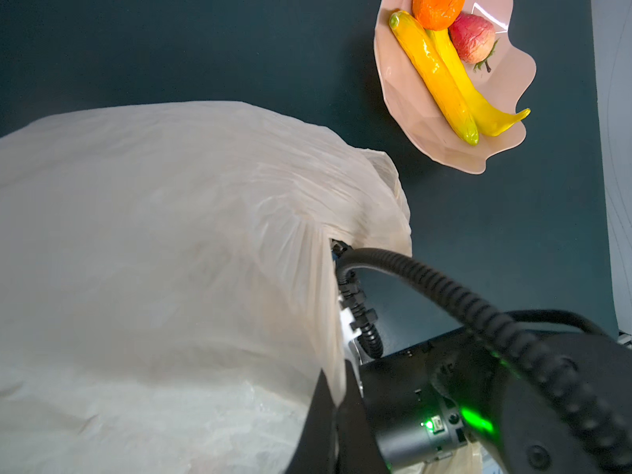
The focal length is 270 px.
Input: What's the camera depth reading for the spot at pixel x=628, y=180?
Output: Approx. 463 mm.
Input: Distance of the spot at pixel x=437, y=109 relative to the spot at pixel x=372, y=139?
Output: Approx. 105 mm.
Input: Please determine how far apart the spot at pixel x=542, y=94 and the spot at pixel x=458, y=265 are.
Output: Approx. 326 mm.
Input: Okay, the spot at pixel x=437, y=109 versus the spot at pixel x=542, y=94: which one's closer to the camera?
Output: The spot at pixel x=437, y=109.
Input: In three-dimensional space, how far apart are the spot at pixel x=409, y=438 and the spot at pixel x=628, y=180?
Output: Approx. 668 mm.
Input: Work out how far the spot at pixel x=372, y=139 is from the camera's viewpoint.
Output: Approx. 332 mm.
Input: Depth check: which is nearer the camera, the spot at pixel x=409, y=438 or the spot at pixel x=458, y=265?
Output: The spot at pixel x=409, y=438.
